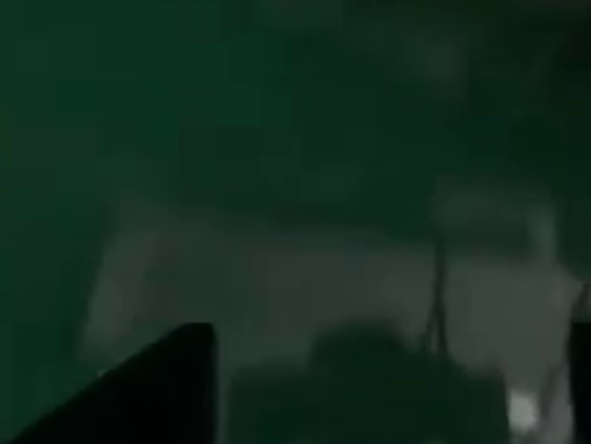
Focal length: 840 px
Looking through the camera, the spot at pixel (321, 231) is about 31.3 centimetres away.
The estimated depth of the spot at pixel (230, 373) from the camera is 30.8 centimetres.
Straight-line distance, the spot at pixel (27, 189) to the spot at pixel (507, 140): 18.5 centimetres.
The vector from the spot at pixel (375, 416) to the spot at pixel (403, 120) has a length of 11.1 centimetres.
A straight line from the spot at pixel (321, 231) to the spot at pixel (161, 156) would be 6.8 centimetres long.
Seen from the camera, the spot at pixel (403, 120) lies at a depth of 31.8 centimetres.
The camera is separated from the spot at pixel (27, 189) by 32.5 centimetres.
